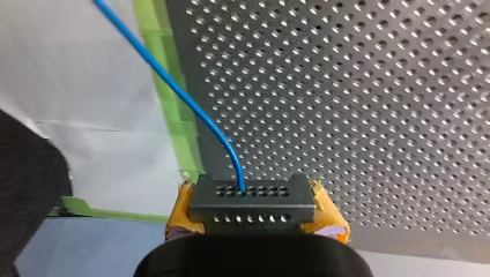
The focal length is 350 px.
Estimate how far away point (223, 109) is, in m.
0.437
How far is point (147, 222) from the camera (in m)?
0.673
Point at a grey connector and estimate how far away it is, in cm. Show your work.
Position in the image: (254, 196)
Opposite edges: (190, 203), (314, 203)
Apparent size = 314 − 190 = 124 px
Real size ≈ 4.1 cm
Depth = focal length × real size ÷ apparent size = 350 × 4.1 ÷ 124 = 11.6 cm
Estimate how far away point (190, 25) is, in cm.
37.7
